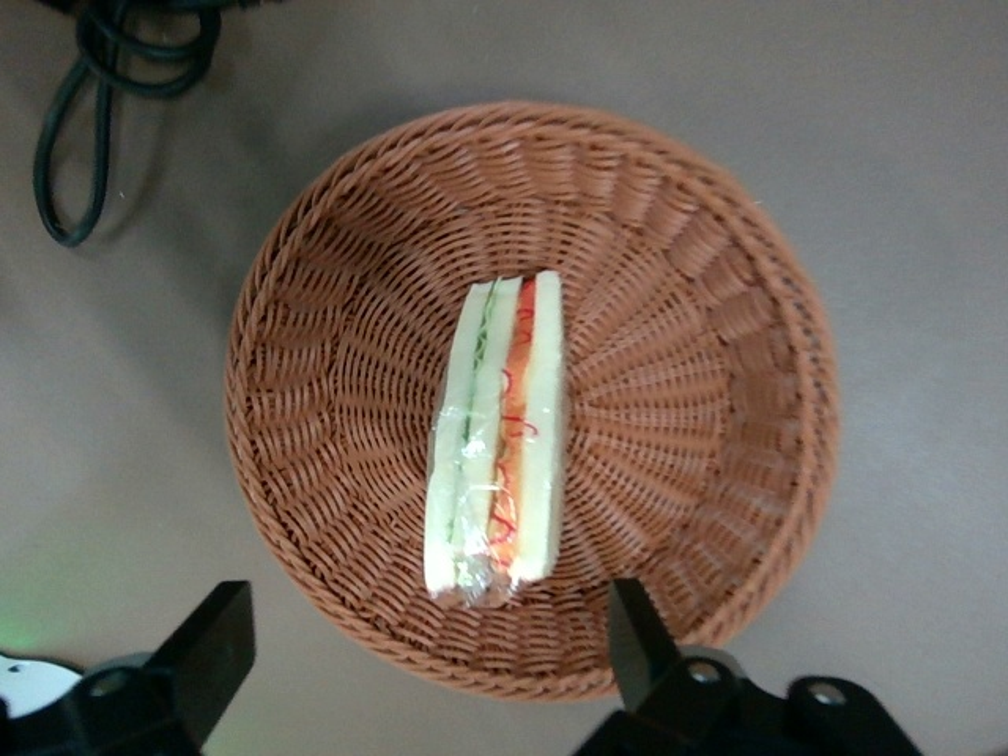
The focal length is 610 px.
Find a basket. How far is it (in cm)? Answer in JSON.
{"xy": [709, 396], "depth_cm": 31.2}
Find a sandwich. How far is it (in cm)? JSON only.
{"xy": [501, 433], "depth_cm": 25.0}
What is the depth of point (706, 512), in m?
0.319
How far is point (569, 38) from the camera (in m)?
0.300
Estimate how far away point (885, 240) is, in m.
0.298
